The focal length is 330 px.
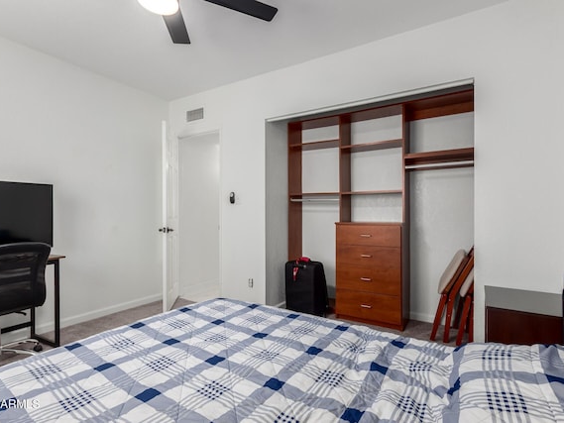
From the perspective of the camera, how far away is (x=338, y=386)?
1.19m

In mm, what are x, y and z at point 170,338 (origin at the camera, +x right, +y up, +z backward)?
(-535, -613, -1608)

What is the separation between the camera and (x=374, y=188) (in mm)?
3609

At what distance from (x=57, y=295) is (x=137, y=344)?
191 cm

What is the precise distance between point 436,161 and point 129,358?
9.92 ft

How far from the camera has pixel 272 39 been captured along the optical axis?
295cm

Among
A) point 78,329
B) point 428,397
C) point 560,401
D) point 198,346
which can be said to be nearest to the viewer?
point 560,401

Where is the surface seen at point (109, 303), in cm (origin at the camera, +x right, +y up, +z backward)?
(-198, -106, -384)

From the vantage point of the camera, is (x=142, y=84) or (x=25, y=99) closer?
(x=25, y=99)

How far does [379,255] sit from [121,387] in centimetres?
250

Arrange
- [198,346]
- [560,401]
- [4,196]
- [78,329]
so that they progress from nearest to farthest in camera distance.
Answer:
1. [560,401]
2. [198,346]
3. [4,196]
4. [78,329]

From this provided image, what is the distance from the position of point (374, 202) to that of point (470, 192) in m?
0.93

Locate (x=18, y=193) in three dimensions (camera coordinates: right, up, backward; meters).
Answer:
(-2.24, 0.15, -2.85)

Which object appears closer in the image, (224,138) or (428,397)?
(428,397)

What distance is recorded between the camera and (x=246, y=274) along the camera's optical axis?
12.6 ft

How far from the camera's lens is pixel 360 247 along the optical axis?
3.28m

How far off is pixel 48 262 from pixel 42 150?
1.15 metres

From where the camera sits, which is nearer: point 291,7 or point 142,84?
point 291,7

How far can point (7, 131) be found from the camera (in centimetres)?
300

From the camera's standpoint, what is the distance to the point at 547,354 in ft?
3.79

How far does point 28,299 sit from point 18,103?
71.1 inches

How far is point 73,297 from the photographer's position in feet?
11.5

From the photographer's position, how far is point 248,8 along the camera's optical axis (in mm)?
2036
